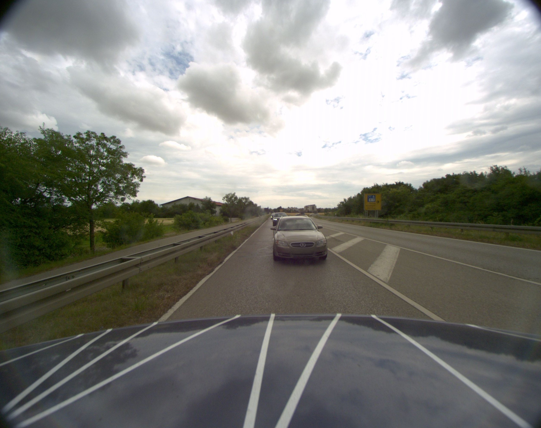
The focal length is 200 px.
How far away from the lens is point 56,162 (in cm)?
749

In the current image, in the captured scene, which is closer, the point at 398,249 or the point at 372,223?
the point at 398,249

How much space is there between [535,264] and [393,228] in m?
10.3

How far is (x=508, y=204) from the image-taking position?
16093mm

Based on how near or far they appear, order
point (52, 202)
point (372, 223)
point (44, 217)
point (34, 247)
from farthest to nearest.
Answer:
point (372, 223)
point (52, 202)
point (44, 217)
point (34, 247)

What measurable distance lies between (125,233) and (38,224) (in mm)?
5839

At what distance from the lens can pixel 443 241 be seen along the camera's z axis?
974cm

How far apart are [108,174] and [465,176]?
119ft

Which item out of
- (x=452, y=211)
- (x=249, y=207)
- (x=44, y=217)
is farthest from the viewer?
(x=249, y=207)

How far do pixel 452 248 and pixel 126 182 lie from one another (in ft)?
52.2

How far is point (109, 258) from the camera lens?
27.5 ft

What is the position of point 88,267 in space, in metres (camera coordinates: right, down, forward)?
(-6.39, 1.87, 6.94)

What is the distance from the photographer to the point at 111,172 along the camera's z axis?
916 centimetres

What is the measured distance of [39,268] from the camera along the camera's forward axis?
7.00m

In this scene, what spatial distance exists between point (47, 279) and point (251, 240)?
847 cm

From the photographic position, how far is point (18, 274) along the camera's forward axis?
20.8ft

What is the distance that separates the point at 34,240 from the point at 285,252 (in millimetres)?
8422

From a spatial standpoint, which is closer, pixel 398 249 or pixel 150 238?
pixel 398 249

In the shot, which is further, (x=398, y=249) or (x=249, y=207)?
(x=249, y=207)

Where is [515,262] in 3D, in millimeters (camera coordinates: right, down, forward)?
(7332, 1445, 5719)

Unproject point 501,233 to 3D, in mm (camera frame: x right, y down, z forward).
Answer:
(9840, 847, 8161)

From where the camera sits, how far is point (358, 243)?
32.6 feet

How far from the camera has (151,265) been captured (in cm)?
404
